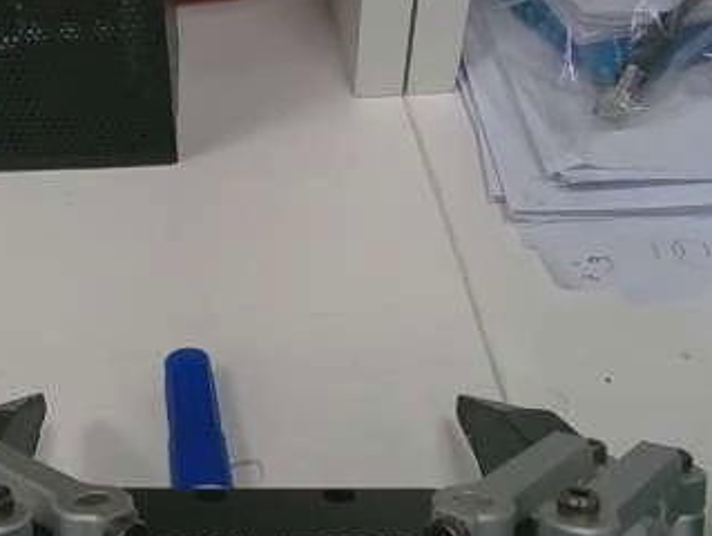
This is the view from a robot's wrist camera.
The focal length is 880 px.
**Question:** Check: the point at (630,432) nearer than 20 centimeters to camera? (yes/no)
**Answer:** no

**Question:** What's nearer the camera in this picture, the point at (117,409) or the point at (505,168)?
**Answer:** the point at (117,409)

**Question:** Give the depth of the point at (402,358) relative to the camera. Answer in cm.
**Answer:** 25.3 centimeters

